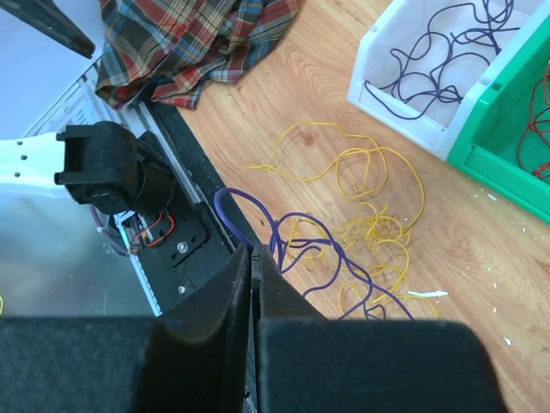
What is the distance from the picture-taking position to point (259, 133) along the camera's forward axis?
0.48 meters

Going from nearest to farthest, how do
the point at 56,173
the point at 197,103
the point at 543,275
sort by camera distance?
the point at 543,275
the point at 56,173
the point at 197,103

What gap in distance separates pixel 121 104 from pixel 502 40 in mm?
500

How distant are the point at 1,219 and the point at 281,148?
0.54m

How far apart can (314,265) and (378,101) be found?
179 mm

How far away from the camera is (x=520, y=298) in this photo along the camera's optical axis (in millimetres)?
327

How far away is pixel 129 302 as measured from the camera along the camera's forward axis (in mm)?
501

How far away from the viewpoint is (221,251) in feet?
1.51

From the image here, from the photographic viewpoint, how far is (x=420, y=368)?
31 millimetres

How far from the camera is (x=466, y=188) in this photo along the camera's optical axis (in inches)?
14.31

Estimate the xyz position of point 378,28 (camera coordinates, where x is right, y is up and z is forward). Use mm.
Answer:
(96, 164, 352)

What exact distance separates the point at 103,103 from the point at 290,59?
32.6 centimetres

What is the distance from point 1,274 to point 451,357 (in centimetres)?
76.5

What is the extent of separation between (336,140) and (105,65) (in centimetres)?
36.7

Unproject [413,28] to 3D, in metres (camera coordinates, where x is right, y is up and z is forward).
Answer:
(0.139, 0.177, 0.379)

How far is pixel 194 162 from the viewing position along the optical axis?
0.51 meters

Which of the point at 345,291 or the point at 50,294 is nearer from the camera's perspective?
the point at 345,291

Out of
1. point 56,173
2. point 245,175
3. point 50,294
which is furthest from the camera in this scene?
point 50,294

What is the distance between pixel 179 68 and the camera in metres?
0.52

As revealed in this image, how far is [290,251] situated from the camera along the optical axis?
0.42 meters

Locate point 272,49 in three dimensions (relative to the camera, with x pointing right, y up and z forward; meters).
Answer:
(-0.004, 0.205, 0.496)

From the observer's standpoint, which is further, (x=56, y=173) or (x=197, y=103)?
(x=197, y=103)

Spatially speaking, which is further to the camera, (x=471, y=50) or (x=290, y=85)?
(x=290, y=85)
